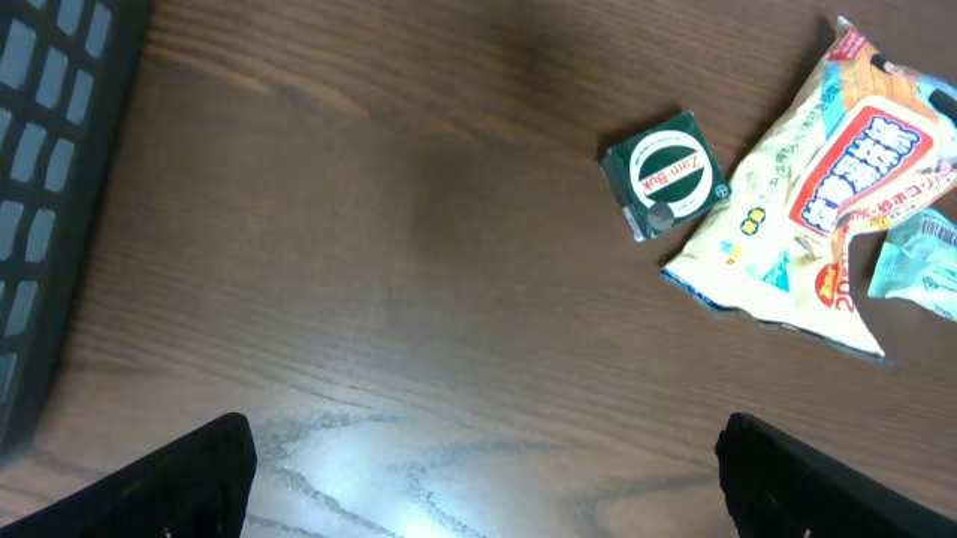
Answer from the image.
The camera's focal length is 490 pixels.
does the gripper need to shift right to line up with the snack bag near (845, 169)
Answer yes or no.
yes
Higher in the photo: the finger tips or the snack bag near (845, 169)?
The snack bag near (845, 169) is higher in the photo.
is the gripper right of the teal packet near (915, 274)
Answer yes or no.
no
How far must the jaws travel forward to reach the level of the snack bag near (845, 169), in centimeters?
Still 21.7 cm.
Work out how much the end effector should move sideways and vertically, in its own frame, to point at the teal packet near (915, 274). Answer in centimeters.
Go 30.9 cm right and 8.1 cm down.
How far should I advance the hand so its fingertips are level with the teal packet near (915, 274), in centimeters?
Around 23.6 cm forward.
